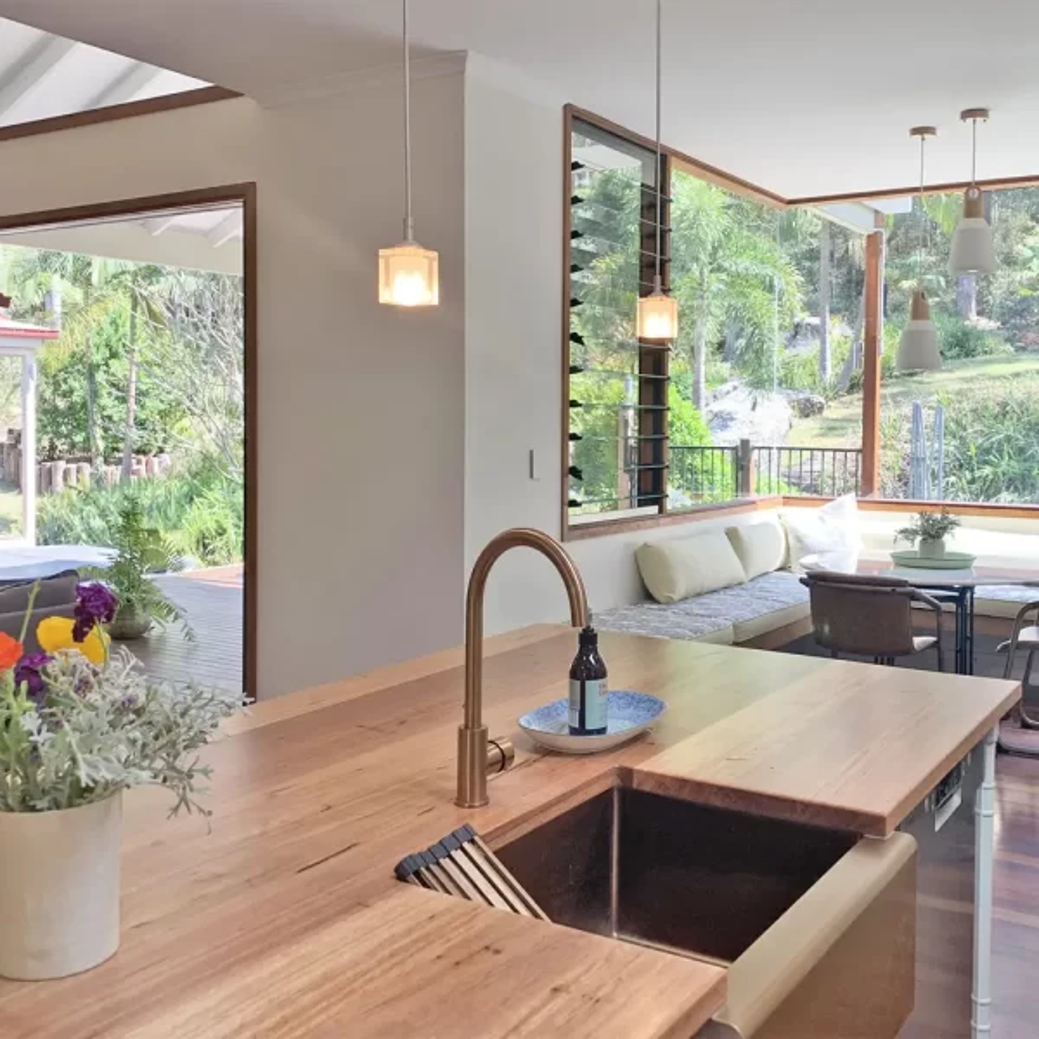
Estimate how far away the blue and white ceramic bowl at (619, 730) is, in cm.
195.9
